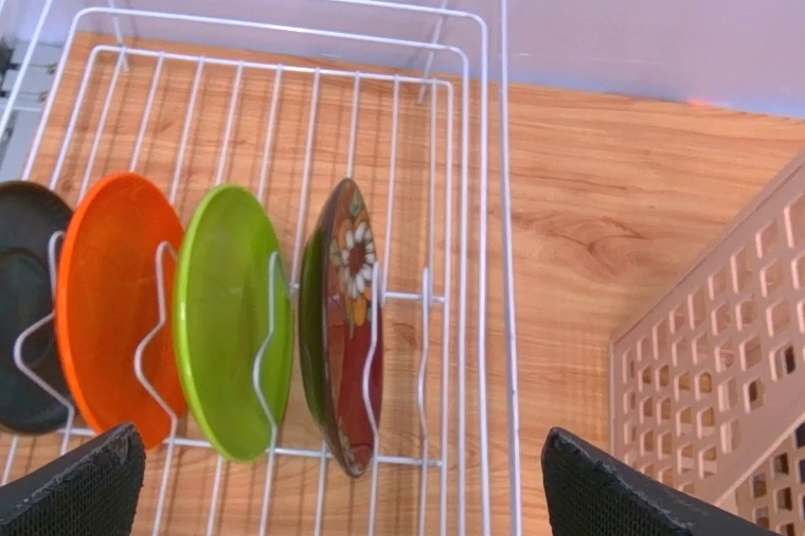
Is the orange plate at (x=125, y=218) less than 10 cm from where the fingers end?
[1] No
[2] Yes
[1]
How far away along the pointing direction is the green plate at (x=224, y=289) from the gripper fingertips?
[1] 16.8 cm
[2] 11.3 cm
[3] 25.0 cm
[1]
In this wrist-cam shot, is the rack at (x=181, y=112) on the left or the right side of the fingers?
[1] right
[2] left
[2]
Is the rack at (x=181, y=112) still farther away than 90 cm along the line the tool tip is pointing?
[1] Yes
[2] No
[2]
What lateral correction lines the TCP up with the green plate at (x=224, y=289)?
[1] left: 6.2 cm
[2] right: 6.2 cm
[1]
